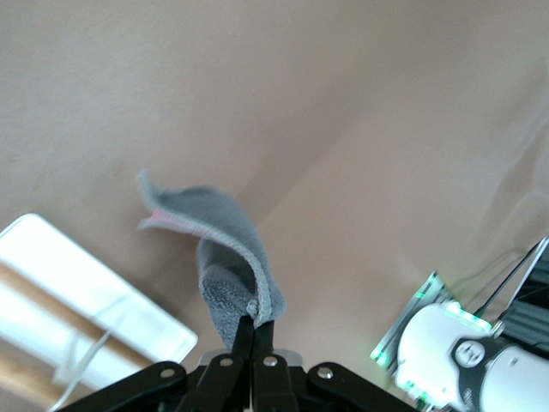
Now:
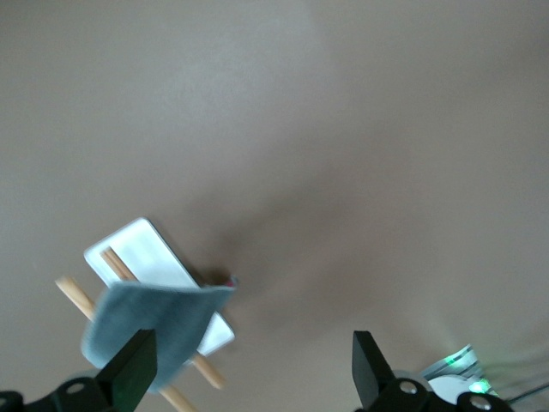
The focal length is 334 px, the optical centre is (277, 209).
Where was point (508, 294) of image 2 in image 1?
[449, 209]
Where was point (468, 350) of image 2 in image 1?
[435, 275]
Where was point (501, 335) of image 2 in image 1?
[455, 251]
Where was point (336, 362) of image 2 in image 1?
[321, 334]
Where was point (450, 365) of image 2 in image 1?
[423, 297]
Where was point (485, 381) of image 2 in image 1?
[455, 301]
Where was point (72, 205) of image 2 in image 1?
out of view
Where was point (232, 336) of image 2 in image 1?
[195, 345]
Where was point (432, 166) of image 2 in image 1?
[353, 92]
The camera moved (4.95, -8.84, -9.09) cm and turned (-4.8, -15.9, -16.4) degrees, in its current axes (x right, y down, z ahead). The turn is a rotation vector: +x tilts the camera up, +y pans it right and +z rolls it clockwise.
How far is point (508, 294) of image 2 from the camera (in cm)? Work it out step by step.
In image 1: (449, 209)
Lens distortion: small
With the camera's turn undone = (449, 209) rotated by (4.8, 15.9, 16.4) degrees = (583, 252)
Shift in x = 583 - 508 = 75 px
Pixels from centre = 583 - 277 = 306 px
Depth = (focal length · move right - pixels from centre · move ahead) / shift = (334 · 4.95 - 306 · (-9.09)) / 75 = (1653.3 - (-2781.54)) / 75 = 4434.84 / 75 = 59.1 cm
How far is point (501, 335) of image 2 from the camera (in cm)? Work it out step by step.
In image 1: (455, 251)
Lens distortion: small
With the camera's turn undone = (455, 251) rotated by (4.8, 15.9, 16.4) degrees = (572, 302)
Shift in x = 572 - 501 = 71 px
Pixels from centre = 572 - 277 = 295 px
Depth = (focal length · move right - pixels from centre · move ahead) / shift = (334 · 4.95 - 295 · (-9.09)) / 71 = (1653.3 - (-2681.55)) / 71 = 4334.85 / 71 = 61.1 cm
